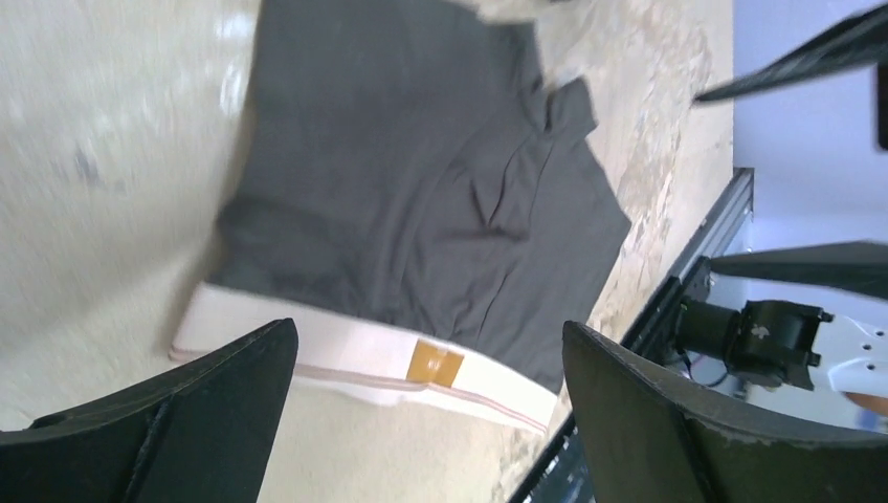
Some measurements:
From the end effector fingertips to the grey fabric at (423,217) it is 12 cm.
